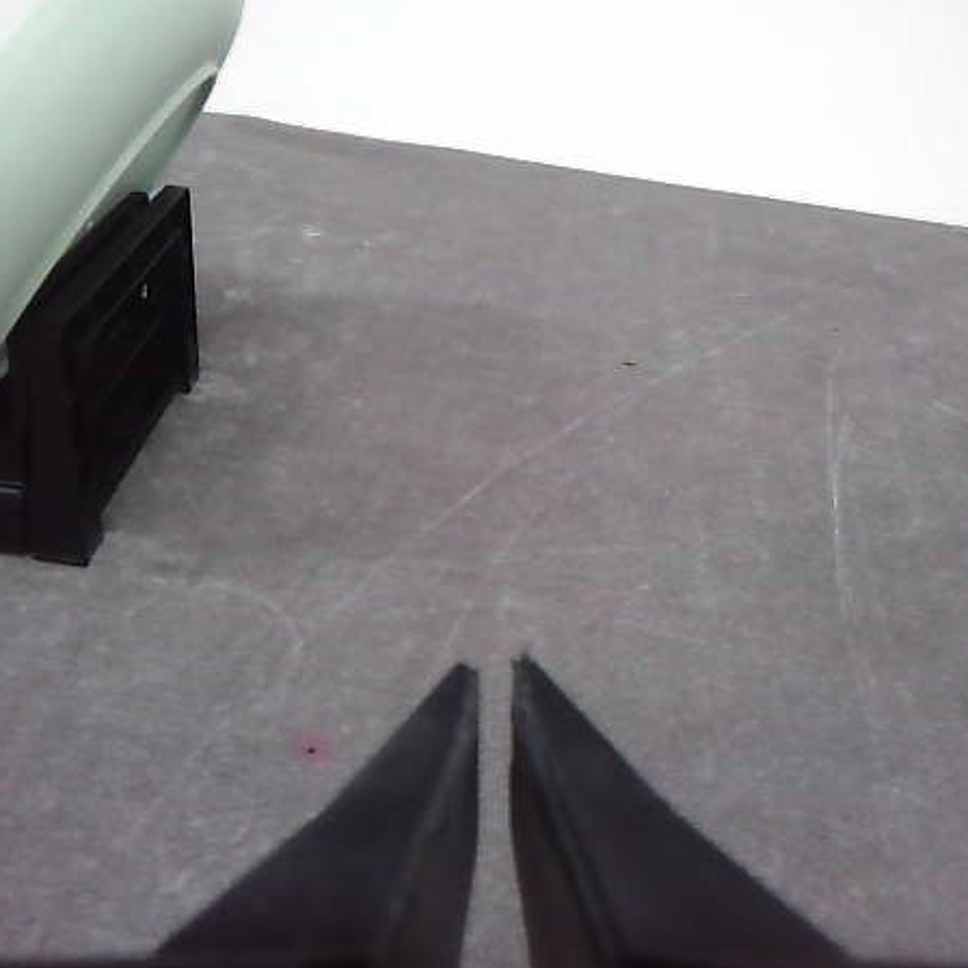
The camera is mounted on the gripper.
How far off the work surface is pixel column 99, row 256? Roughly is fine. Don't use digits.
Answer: eighty-one millimetres
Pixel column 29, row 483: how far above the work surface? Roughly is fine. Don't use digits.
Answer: twenty-eight millimetres
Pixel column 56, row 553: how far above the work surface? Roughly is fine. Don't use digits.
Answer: zero millimetres
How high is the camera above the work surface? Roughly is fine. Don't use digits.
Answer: two hundred eight millimetres
